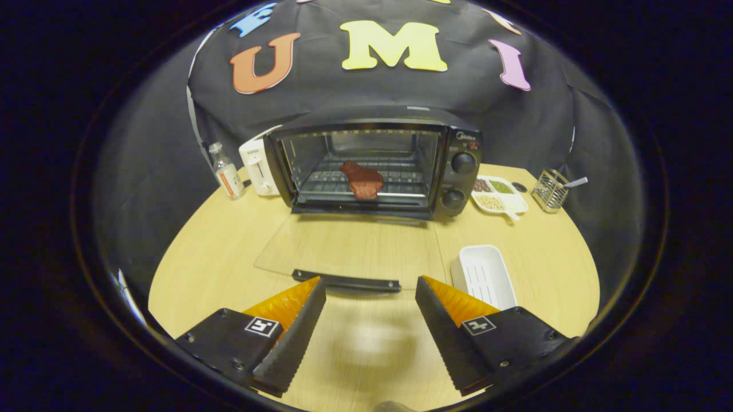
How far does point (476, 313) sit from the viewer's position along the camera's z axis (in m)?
0.077

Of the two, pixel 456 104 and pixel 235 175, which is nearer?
pixel 235 175

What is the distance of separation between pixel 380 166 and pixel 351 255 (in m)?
0.249

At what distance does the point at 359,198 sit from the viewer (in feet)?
1.049

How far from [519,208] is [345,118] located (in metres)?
0.429

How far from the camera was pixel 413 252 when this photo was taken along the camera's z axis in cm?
28.1

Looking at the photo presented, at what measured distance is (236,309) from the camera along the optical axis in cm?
17.5

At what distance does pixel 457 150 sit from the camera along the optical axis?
0.741 ft

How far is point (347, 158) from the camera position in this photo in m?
0.469

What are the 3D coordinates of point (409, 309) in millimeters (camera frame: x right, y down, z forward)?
(49, 147, 200)

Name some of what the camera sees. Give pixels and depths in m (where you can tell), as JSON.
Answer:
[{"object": "tabletop", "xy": [218, 240], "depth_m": 0.296}, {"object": "door handle", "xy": [346, 281], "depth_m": 0.200}, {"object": "toaster oven", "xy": [372, 166]}]

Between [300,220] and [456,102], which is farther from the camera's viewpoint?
[456,102]

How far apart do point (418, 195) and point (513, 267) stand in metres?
0.237

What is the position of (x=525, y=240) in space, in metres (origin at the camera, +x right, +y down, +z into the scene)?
(0.319, 0.075, 0.275)

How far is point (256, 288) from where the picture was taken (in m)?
0.217

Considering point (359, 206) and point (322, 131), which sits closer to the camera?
point (322, 131)

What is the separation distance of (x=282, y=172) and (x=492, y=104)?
73.8 cm

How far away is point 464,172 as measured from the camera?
24.4 cm
